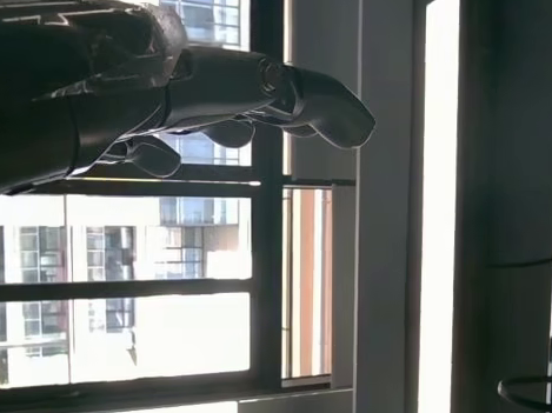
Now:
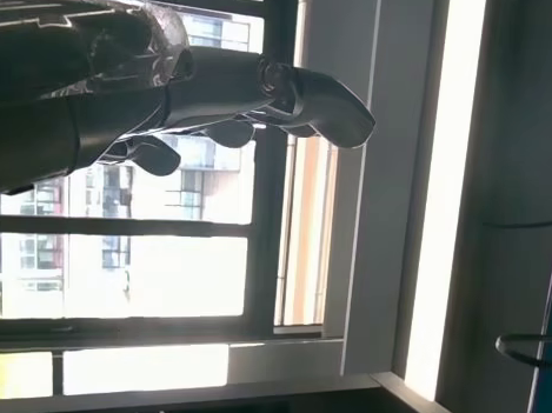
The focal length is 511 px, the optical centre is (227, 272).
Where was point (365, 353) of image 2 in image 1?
[376, 405]
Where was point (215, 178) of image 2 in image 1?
[215, 233]
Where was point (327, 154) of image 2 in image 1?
[322, 205]
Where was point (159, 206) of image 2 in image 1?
[161, 264]
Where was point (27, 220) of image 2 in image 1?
[30, 288]
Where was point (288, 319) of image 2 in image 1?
[296, 371]
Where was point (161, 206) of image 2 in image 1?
[163, 264]
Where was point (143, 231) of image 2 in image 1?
[146, 291]
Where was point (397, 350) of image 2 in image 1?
[407, 400]
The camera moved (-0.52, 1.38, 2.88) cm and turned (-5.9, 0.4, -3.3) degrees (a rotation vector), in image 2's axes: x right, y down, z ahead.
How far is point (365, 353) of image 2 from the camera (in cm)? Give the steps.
In image 1: (376, 405)
Lens distortion: small
With the camera's turn undone = (376, 405) rotated by (5.9, -0.4, 3.3) degrees = (363, 358)
Disparity in y = 358 - 353 = 5 px, too small to triangulate
Depth ≈ 294.8 cm
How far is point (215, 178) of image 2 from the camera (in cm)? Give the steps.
In image 1: (215, 233)
Lens distortion: small
With the camera's turn undone = (215, 233) rotated by (5.9, -0.4, 3.3) degrees = (215, 179)
Disparity in y = 179 - 178 = 1 px, too small to triangulate
Depth ≈ 298.1 cm
